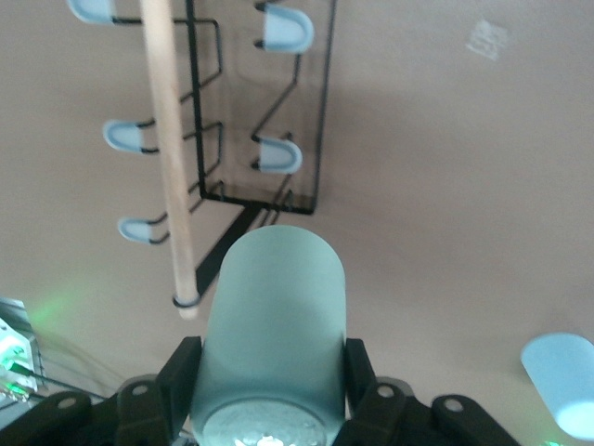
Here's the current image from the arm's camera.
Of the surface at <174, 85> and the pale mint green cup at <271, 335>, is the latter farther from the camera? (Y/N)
N

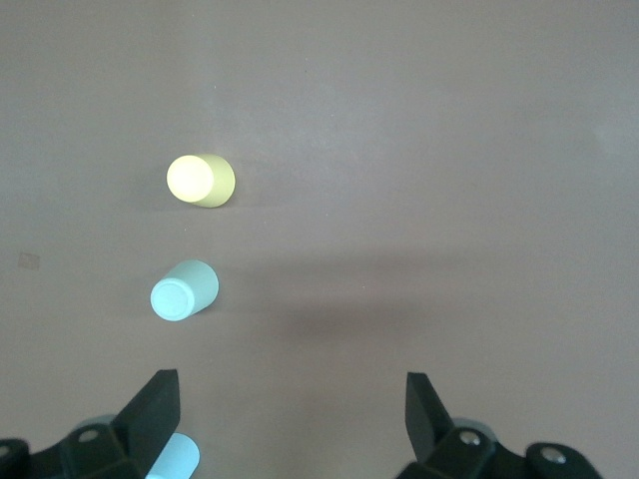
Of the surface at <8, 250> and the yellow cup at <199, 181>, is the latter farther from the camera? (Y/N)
N

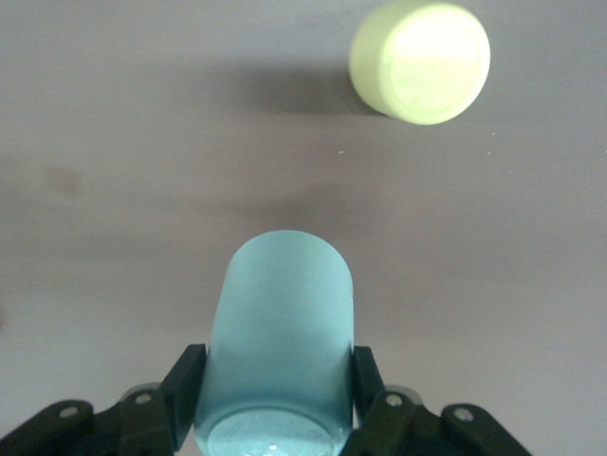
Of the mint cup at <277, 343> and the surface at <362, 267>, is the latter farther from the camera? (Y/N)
Y

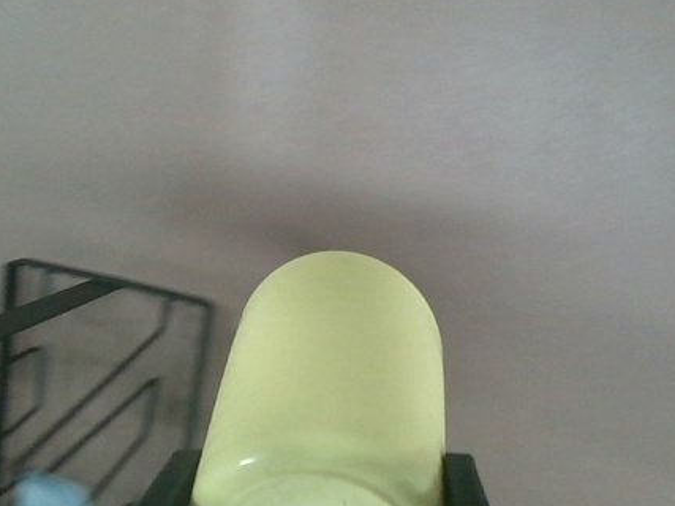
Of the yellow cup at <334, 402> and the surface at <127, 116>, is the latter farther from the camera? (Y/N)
Y

